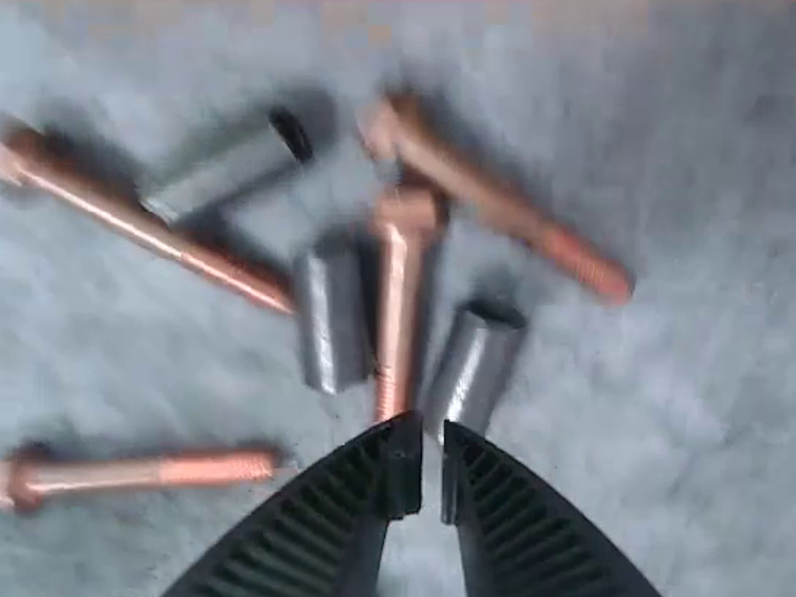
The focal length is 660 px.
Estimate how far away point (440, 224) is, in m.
0.15
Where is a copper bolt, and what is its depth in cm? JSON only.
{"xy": [395, 132], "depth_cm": 14.1}
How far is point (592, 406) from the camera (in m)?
0.17
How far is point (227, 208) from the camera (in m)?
0.15
